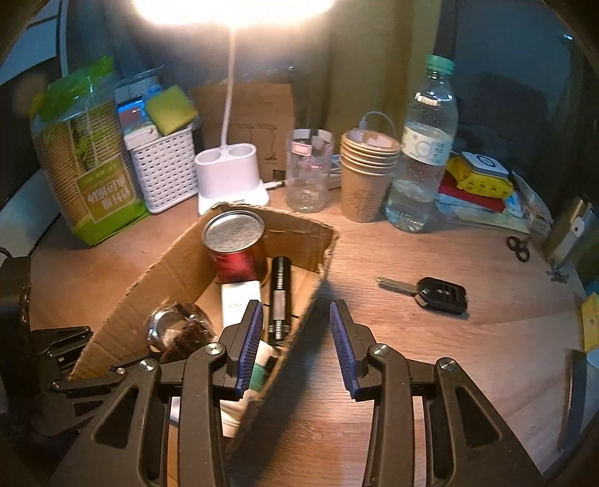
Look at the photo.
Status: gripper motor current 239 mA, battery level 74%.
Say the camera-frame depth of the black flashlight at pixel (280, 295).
0.200 m.
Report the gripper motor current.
239 mA
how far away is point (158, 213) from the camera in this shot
0.319 m.
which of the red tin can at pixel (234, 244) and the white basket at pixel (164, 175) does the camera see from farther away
The white basket.
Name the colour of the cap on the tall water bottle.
Green
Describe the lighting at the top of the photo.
Bright, overexposed lamp glow
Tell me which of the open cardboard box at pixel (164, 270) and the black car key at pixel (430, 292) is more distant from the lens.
The black car key.
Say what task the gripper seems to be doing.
Sorting or picking up tabletop items
